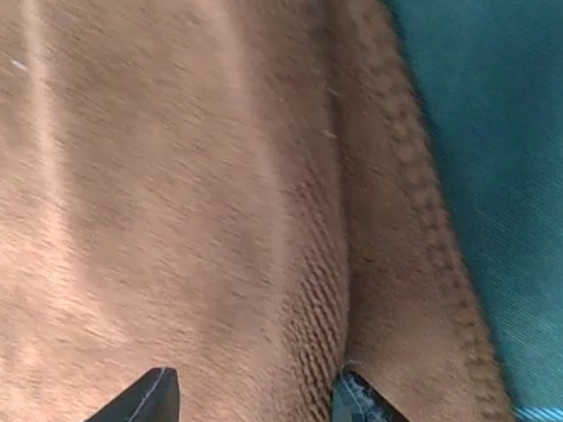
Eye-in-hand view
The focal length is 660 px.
- Distance of the brown towel at (48,151) from the gripper fingertips in cm? Digits only.
= 7.3
